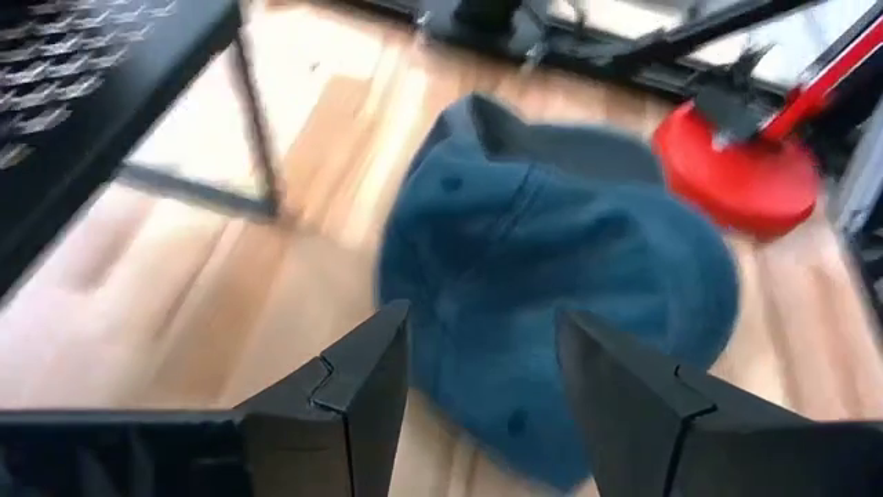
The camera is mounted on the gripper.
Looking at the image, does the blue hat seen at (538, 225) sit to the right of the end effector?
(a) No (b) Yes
b
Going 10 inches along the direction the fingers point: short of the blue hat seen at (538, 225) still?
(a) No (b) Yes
a
